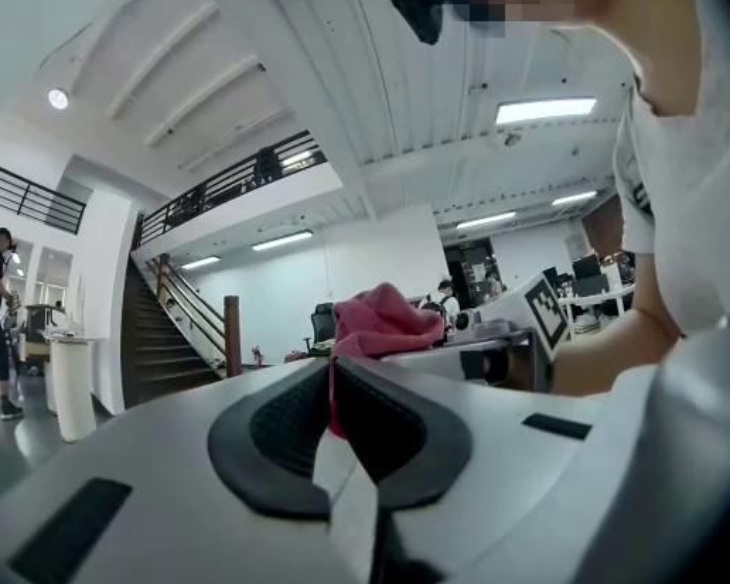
Operator: From this vantage point, how far off is the spot at pixel (x=351, y=228) in feet? Tell me briefly.
Robot: The camera is 11 ft from the spot at pixel (x=351, y=228).
Operator: does the spot at pixel (x=446, y=195) sit further than 8 ft away from the lens
Robot: yes
Operator: Please tell me the depth of the spot at pixel (x=211, y=163) as seen from the camera. Answer in feet. Tell me briefly.
Robot: About 11 ft.
